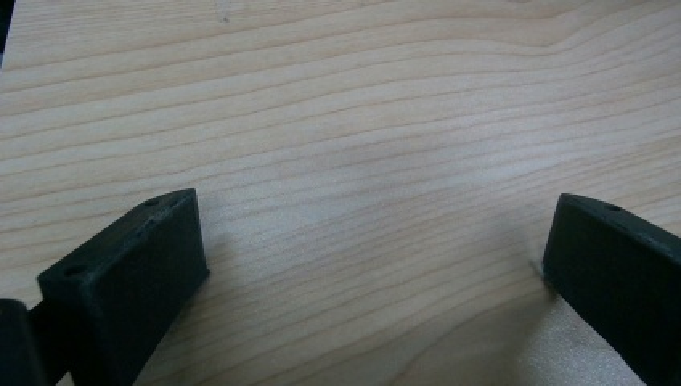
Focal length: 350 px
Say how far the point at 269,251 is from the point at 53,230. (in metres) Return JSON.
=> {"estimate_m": 0.065}
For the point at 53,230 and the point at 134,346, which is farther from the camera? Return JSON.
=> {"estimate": "point at 53,230"}
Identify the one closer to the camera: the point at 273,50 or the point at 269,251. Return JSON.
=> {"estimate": "point at 269,251"}
